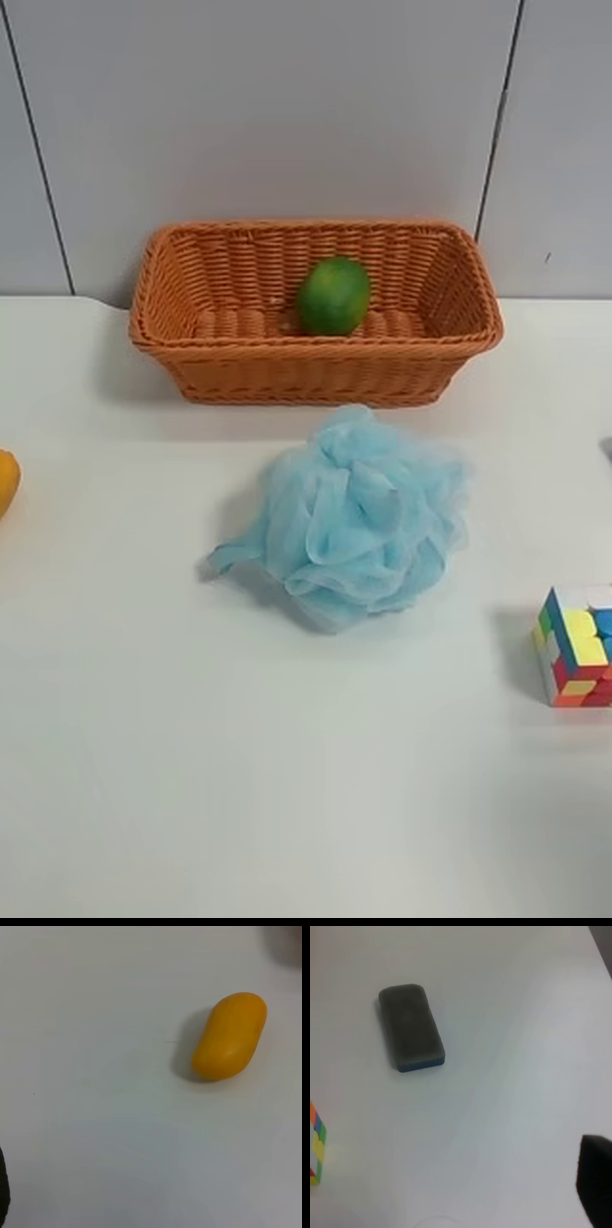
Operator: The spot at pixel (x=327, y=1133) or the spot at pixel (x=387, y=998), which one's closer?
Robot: spot at pixel (x=327, y=1133)
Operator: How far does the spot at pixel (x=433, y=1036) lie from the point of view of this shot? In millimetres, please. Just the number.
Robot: 388
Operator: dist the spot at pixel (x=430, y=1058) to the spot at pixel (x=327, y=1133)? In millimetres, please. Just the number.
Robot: 138
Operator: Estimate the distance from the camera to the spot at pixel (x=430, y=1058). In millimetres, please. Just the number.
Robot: 374
